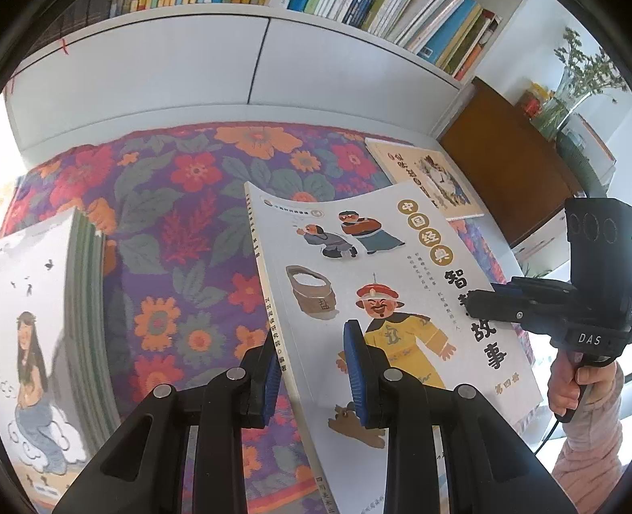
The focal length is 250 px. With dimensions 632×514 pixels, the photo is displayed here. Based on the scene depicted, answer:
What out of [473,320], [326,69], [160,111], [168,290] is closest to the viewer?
[473,320]

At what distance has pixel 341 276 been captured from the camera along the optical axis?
6.28 inches

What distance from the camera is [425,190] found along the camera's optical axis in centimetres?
35.9

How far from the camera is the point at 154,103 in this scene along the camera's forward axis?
0.286 metres

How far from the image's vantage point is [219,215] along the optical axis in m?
0.223

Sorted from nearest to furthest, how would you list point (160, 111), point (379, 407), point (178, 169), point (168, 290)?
point (379, 407) → point (168, 290) → point (178, 169) → point (160, 111)

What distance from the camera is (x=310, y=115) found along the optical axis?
0.400 meters

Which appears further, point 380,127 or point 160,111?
point 380,127

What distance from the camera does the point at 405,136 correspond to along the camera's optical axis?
48.6 cm

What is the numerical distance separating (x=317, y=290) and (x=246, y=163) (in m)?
0.200

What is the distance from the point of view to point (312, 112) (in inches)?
16.12

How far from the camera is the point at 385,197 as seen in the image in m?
0.213

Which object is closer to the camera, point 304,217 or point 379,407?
point 379,407

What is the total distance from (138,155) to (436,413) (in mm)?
349

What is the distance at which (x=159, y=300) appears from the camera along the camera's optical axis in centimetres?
16.6

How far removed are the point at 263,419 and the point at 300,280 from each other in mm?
86

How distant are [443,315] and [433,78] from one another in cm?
54.8

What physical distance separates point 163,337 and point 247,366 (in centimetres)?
11.6

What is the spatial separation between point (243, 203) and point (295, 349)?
0.174 m

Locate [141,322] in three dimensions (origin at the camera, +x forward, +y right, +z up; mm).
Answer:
(151, -135, -50)

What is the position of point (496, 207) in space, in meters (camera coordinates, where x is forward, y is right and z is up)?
(0.466, 0.428, 0.121)

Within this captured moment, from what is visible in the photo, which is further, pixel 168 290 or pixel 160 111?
pixel 160 111

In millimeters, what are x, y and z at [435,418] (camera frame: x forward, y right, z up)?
(59, 38, -51)
